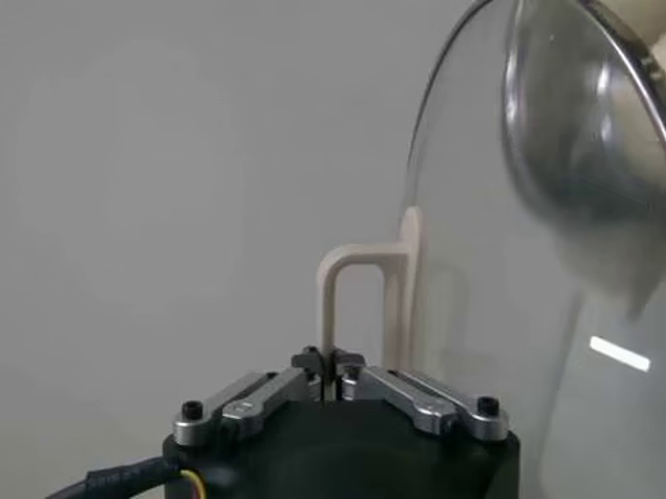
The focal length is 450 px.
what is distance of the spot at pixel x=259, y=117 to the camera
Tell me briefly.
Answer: Seen from the camera, the spot at pixel x=259, y=117 lies at a depth of 55.1 centimeters.
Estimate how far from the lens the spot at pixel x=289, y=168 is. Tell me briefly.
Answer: The z-distance from the camera to the spot at pixel x=289, y=168 is 56.5 centimeters.
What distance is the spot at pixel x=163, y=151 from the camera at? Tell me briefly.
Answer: In this image, the depth of the spot at pixel x=163, y=151 is roughly 56.5 centimeters.
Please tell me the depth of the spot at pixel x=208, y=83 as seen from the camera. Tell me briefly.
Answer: The depth of the spot at pixel x=208, y=83 is 54.3 centimeters.
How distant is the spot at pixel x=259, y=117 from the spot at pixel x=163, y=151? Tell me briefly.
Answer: The distance from the spot at pixel x=163, y=151 to the spot at pixel x=259, y=117 is 13.5 centimeters.
